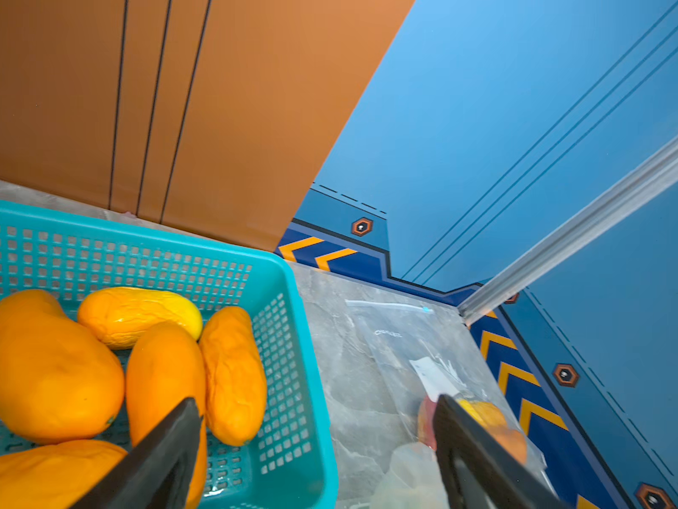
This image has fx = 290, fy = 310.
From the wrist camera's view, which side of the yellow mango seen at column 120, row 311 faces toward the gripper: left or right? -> Right
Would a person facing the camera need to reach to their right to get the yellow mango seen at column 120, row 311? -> Yes
